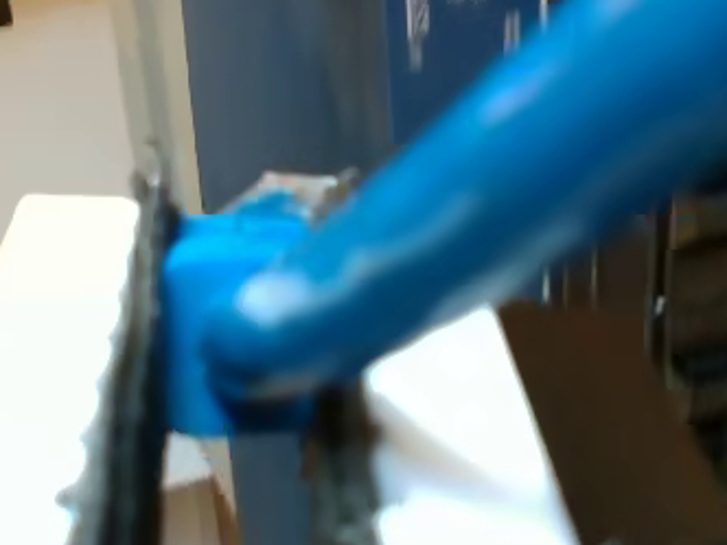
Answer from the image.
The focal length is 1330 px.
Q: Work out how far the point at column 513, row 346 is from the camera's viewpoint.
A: 89 mm
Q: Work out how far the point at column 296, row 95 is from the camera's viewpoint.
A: 428 mm
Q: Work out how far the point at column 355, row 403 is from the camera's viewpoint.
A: 82 mm
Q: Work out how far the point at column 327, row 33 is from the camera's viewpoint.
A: 388 mm
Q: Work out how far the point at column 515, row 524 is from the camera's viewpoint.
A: 72 mm
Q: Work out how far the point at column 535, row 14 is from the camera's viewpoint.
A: 359 mm
